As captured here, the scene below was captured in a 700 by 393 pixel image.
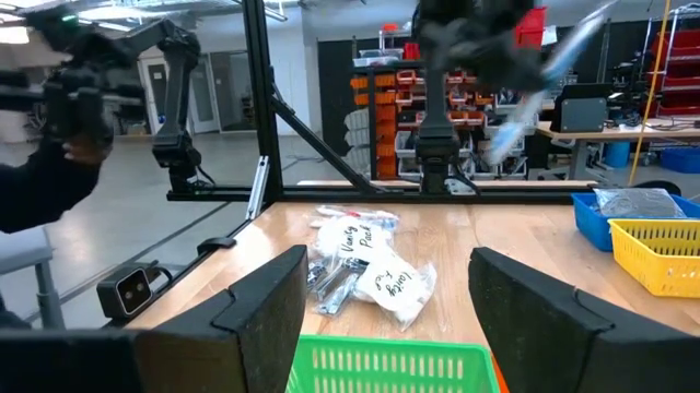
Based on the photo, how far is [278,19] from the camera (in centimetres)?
406.9

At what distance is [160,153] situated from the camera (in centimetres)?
78.4

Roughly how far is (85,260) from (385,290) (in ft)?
8.881

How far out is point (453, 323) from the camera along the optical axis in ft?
1.212

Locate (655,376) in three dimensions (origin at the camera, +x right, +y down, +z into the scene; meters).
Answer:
(0.041, 0.024, 0.047)

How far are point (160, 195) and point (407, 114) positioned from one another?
109.66 inches

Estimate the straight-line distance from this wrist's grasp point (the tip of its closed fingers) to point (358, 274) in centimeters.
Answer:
35.0

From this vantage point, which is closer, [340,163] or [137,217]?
[340,163]

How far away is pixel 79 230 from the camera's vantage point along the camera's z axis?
2879 mm

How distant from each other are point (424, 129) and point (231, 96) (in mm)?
4158

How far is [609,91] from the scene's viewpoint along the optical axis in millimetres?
1850

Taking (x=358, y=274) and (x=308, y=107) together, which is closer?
(x=358, y=274)

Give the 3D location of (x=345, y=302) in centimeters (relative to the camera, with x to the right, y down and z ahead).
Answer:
(-0.6, 12.4, 41.6)

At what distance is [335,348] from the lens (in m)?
0.265

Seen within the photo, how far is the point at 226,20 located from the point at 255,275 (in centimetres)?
485.9

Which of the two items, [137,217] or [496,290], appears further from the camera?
[137,217]

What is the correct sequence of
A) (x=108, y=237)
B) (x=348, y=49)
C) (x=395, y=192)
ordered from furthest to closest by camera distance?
(x=348, y=49) > (x=108, y=237) > (x=395, y=192)

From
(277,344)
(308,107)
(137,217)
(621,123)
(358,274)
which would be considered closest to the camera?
(277,344)

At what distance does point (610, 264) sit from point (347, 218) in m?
0.371

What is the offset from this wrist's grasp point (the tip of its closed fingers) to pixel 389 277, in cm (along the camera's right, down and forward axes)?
(3.5, 7.3, 29.3)

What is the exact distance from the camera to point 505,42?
394 mm

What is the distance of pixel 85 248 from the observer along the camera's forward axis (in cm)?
254.6

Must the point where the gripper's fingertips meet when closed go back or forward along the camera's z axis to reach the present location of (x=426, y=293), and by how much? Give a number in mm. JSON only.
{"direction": "forward", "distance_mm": 286}

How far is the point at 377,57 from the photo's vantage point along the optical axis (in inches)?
92.69

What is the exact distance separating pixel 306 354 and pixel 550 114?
8.419 ft

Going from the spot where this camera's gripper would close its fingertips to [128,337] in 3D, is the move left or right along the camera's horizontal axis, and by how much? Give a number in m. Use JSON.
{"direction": "left", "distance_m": 0.032}

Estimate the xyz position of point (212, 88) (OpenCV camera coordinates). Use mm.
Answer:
(-1710, -1364, 4356)
